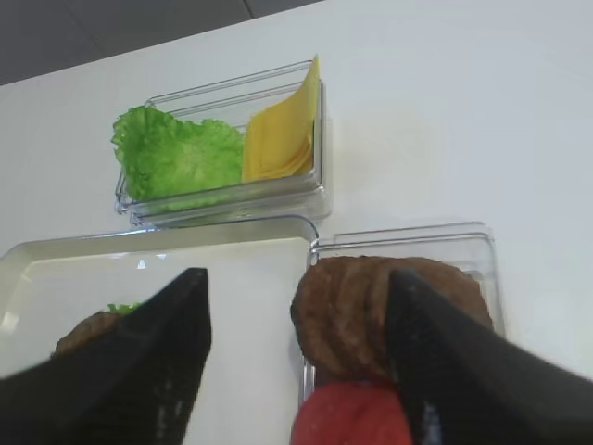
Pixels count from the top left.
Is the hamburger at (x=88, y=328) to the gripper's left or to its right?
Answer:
left
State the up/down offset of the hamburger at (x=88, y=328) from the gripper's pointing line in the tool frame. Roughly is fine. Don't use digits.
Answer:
down: seventeen centimetres
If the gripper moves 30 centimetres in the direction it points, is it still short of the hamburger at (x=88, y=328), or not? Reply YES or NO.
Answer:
NO
